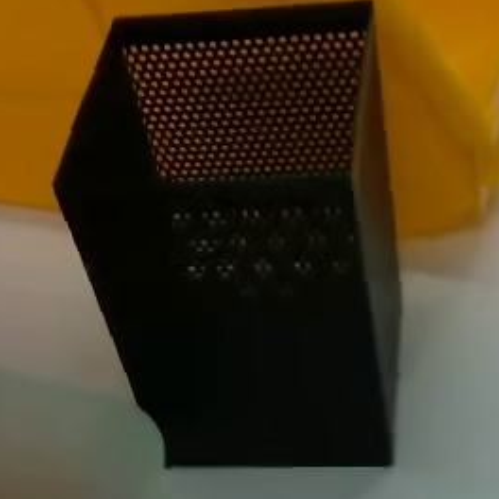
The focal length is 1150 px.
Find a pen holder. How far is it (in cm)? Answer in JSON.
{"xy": [258, 254], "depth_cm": 27.9}
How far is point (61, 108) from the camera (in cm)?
39.4
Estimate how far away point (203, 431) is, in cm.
33.6
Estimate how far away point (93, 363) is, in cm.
38.5
